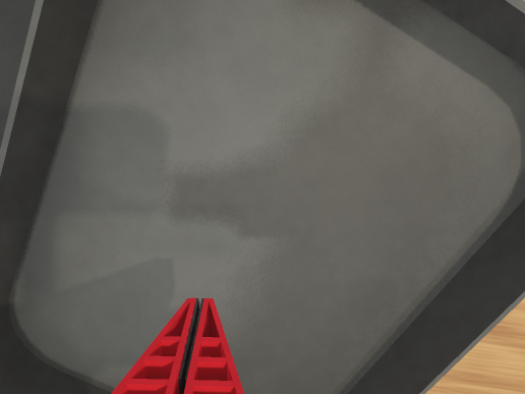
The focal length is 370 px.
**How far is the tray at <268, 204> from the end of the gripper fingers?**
about 7.5 centimetres

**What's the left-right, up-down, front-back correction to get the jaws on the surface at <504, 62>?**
12.0 centimetres right, 8.1 centimetres up and 6.6 centimetres forward

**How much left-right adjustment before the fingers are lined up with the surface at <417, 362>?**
10.2 centimetres right

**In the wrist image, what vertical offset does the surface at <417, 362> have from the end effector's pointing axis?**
5.6 centimetres down

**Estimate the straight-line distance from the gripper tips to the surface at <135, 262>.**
about 8.4 centimetres

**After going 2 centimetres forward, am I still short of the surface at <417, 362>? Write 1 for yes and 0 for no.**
1

